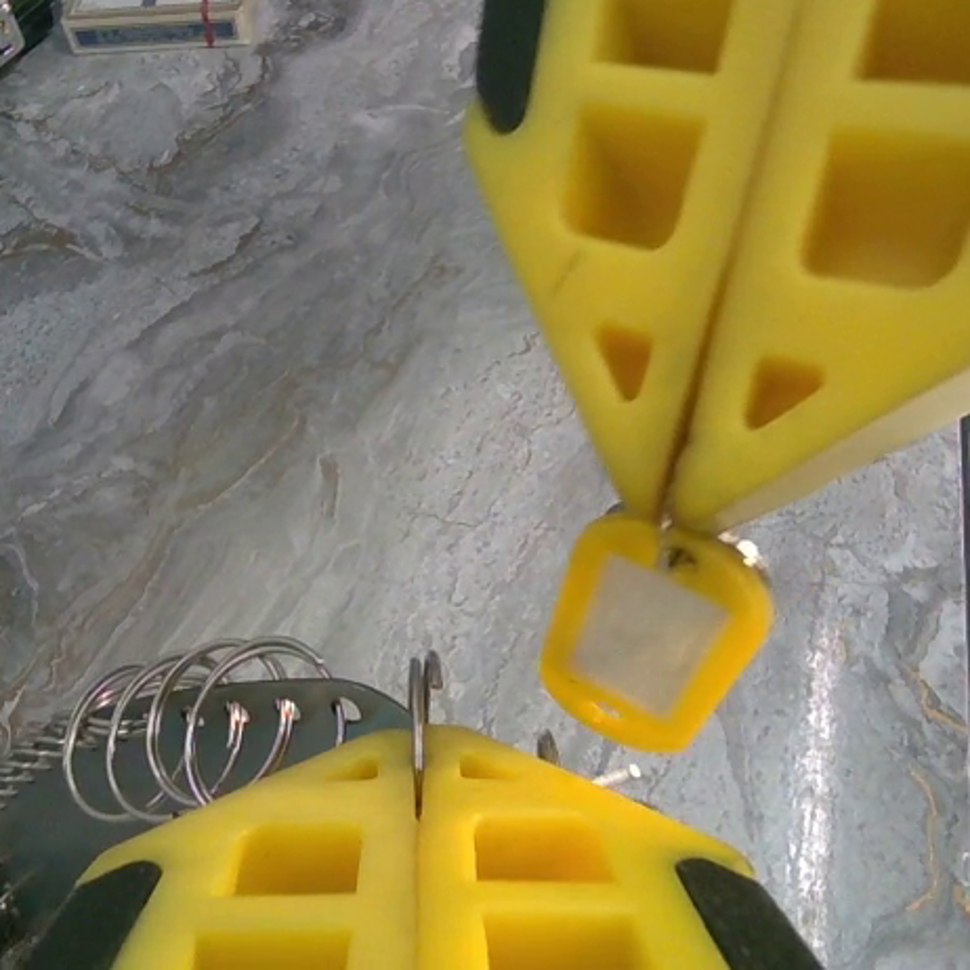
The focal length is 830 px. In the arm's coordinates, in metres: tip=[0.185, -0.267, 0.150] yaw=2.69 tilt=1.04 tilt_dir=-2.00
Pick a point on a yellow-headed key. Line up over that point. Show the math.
Yellow-headed key: at (658, 624)
Spot straight below the gripper: (436, 908)
Offset right in the image ≈ 0.027 m
Offset up in the image ≈ 0.012 m
Image right, in the arm's axes = (cos(yaw), sin(yaw)) = (cos(2.69), sin(2.69)) = (-0.900, 0.436)
Image up, in the arm's axes = (-sin(yaw), cos(yaw)) = (-0.436, -0.900)
Move = offset right × image right + offset up × image up = 0.027 × (-0.900, 0.436) + 0.012 × (-0.436, -0.900) = (-0.030, 0.001) m
New position = tip + move = (0.185, -0.267) + (-0.030, 0.001) = (0.155, -0.266) m
Distance to move = √((-0.030)² + 0.001²) = 0.030 m
Lined up before the move (within 0.02 m)? 0.030 ≥ 0.02, so no
